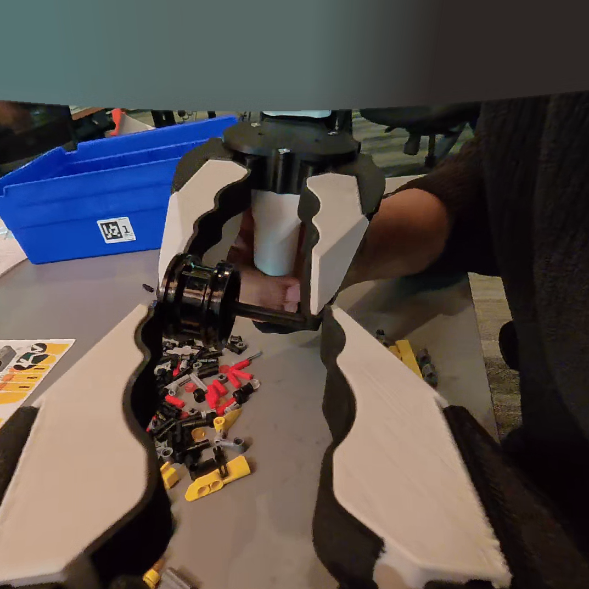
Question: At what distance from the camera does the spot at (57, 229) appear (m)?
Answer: About 0.52 m from the camera.

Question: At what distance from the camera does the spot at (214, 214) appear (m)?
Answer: About 0.19 m from the camera.

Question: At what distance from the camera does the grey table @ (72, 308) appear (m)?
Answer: About 0.44 m from the camera.

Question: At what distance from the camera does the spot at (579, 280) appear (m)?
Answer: About 0.20 m from the camera.

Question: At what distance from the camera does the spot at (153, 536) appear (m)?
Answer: About 0.07 m from the camera.

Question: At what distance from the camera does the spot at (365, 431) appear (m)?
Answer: About 0.08 m from the camera.

